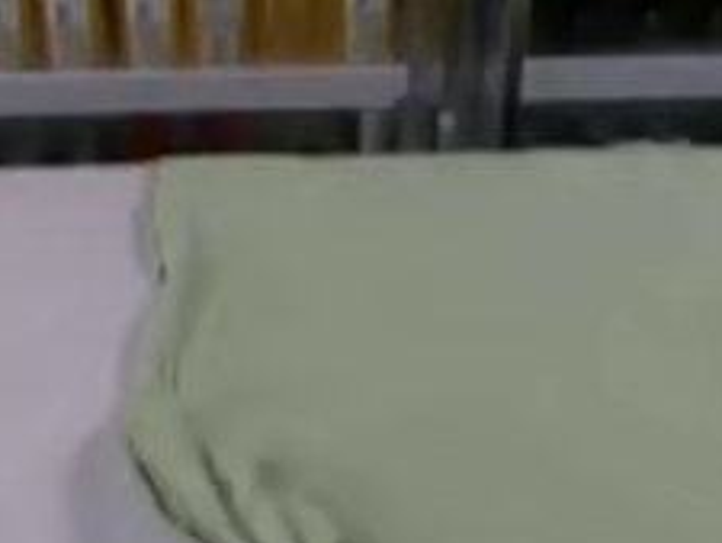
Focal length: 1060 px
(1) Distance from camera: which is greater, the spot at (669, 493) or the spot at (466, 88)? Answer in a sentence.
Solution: The spot at (466, 88) is more distant.
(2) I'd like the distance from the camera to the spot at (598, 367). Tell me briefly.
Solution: Depth: 38.8cm.
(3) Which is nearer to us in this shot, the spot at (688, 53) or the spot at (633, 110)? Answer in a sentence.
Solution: The spot at (688, 53) is in front.
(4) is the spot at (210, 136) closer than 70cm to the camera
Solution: nope
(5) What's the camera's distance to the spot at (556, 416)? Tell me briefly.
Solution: About 35.5cm.
